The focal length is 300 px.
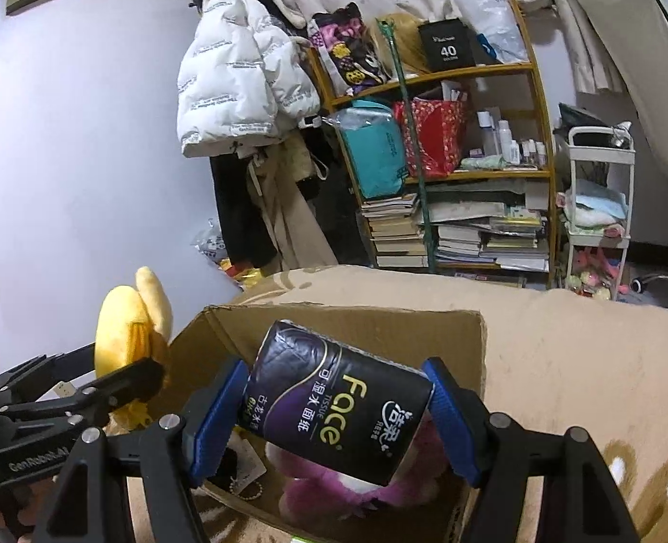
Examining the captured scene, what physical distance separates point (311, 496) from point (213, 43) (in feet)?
3.37

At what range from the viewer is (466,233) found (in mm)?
931

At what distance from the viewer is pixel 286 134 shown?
3.251ft

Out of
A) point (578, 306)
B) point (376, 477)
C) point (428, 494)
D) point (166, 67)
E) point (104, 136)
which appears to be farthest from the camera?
point (166, 67)

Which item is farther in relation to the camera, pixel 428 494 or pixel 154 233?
pixel 154 233

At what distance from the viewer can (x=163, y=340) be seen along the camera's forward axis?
0.15m

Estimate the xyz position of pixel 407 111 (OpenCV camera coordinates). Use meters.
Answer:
(0.216, -0.478, 0.771)

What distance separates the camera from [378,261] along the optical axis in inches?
44.74

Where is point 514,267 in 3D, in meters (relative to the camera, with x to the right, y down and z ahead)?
(0.603, -0.019, 0.862)

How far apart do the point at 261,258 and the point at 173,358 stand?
0.91 metres

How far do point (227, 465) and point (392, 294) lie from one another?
0.30 meters

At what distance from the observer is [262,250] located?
111.1cm

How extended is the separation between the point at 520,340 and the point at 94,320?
1288 mm

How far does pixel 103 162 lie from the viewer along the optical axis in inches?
33.12

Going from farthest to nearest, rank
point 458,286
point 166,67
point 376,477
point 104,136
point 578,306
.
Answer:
point 166,67
point 104,136
point 458,286
point 578,306
point 376,477

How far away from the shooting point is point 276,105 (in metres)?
0.78

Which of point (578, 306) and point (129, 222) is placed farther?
point (129, 222)

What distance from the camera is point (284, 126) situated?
0.88 meters

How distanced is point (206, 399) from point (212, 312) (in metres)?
0.20

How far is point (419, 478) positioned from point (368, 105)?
0.96m

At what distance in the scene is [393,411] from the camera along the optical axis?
9.1 centimetres

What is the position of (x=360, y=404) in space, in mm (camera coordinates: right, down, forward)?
(9, 45, 92)
